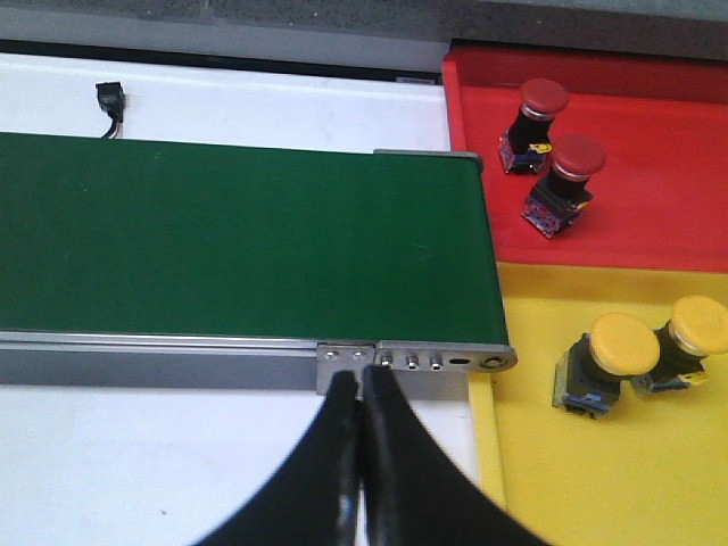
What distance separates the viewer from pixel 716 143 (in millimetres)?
537

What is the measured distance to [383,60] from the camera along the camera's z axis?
55.2 centimetres

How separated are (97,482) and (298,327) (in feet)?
0.488

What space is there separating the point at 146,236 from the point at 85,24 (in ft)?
0.971

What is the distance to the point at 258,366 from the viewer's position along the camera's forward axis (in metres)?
0.336

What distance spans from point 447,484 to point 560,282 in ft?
1.193

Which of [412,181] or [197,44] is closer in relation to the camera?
[412,181]

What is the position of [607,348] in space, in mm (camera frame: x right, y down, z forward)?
(136, 49, 310)

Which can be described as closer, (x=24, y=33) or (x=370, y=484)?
(x=370, y=484)

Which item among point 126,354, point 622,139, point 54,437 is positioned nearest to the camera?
point 126,354

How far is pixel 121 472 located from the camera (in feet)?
1.088

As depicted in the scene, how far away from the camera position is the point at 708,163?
0.520 meters

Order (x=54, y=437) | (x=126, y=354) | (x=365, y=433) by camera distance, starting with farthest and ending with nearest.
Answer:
1. (x=54, y=437)
2. (x=126, y=354)
3. (x=365, y=433)

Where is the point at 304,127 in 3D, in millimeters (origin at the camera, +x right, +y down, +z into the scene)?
(-51, -121, 514)

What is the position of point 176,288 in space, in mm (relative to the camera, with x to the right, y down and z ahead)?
(-107, 17, 327)

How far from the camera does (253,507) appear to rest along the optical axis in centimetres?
6.8

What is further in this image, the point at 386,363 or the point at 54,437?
the point at 54,437

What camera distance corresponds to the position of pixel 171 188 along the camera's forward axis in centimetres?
36.9

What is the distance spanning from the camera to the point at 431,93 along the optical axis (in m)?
0.556

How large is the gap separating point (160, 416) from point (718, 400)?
1.199 feet

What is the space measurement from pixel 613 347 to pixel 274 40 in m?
0.405

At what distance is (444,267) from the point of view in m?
0.347

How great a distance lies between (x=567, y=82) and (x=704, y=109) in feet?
0.472
